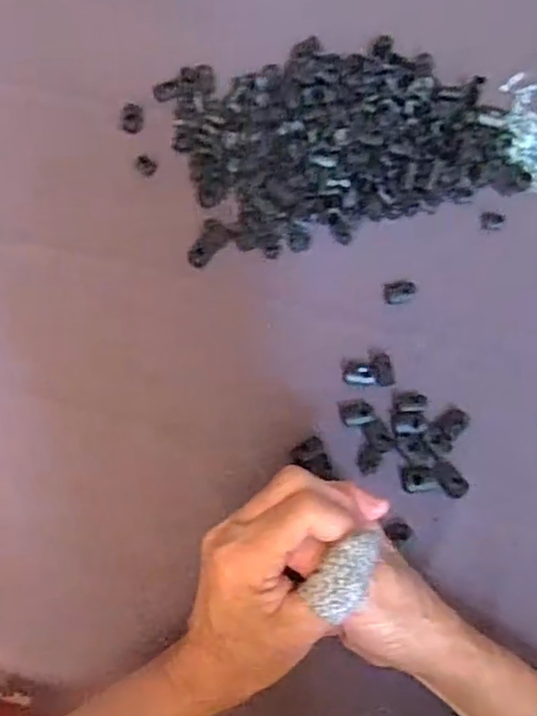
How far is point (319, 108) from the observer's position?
1.803 ft

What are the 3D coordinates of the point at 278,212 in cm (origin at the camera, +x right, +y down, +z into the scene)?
(0.4, -9.7, 51.6)

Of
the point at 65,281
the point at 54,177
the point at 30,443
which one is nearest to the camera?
the point at 30,443

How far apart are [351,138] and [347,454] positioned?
0.24 meters

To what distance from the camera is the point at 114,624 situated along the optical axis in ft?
1.21

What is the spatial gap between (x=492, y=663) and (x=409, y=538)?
0.316 feet

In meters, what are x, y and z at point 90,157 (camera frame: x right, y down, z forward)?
(-0.136, -0.144, 0.541)

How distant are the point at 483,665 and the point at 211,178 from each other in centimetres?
37.9

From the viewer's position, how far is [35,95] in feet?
1.96

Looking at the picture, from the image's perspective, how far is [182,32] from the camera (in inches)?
24.93

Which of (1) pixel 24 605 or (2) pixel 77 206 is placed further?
(2) pixel 77 206

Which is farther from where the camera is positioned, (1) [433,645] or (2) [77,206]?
(2) [77,206]

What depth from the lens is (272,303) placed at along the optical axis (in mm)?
492

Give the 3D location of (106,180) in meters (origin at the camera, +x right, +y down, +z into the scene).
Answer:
(-0.121, -0.124, 0.526)

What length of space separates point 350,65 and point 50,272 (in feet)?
0.95

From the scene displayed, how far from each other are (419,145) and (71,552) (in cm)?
38.2

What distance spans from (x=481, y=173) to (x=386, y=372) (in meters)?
0.19

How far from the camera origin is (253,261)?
1.655ft

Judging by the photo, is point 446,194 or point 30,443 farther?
point 446,194

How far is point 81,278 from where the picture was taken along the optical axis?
1.552 ft

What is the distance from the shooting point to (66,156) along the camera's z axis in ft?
1.78

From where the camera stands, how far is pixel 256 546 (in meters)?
0.30

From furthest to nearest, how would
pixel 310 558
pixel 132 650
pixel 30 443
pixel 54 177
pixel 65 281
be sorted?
pixel 54 177 > pixel 65 281 > pixel 30 443 > pixel 132 650 > pixel 310 558
